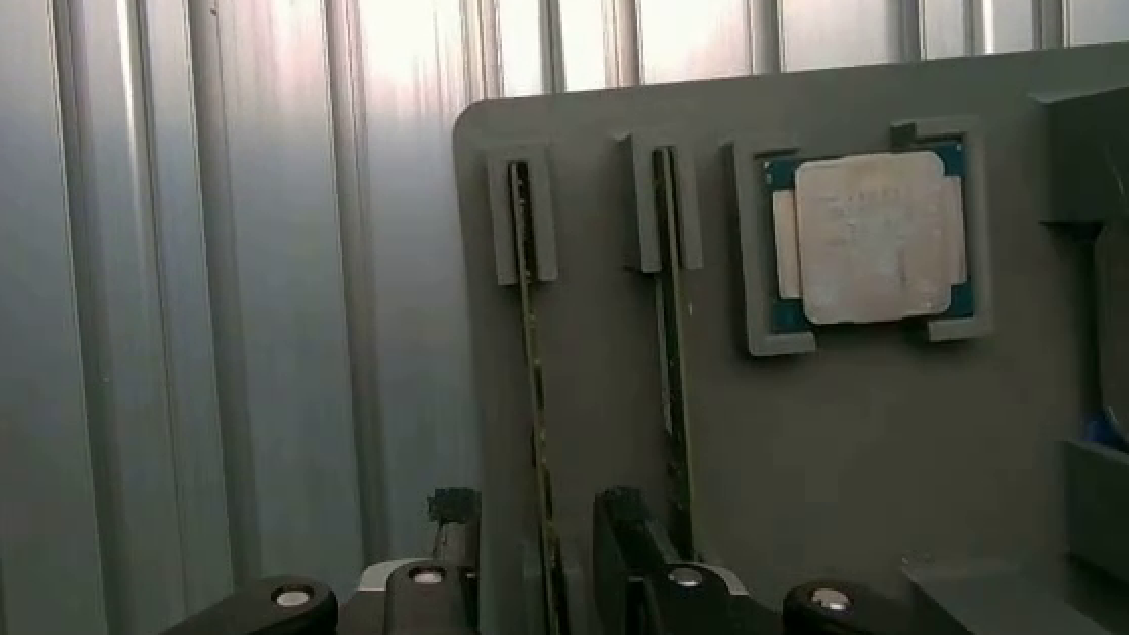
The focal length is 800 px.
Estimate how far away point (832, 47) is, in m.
0.223
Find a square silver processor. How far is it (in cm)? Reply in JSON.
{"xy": [879, 241], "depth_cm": 20.5}
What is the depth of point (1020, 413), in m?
0.218
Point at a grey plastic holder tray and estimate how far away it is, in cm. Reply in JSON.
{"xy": [875, 454], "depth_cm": 21.9}
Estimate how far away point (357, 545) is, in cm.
23.2
